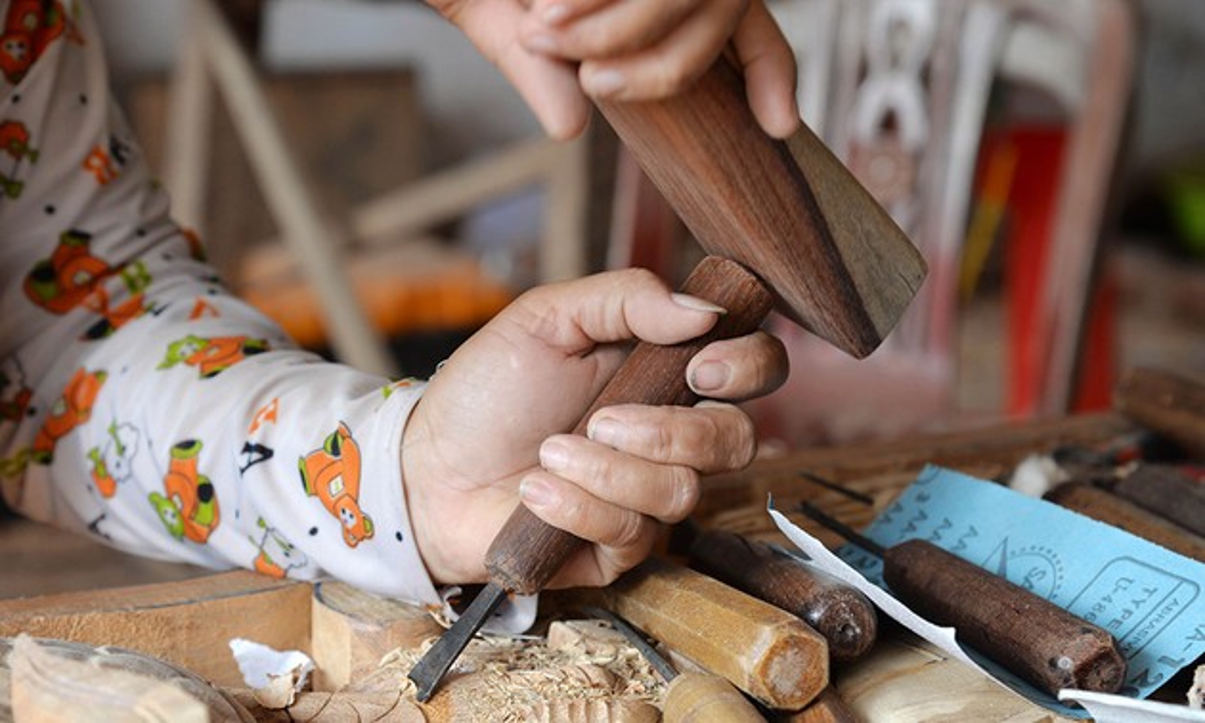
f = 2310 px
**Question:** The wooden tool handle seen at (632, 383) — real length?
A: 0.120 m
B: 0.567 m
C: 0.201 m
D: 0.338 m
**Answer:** A

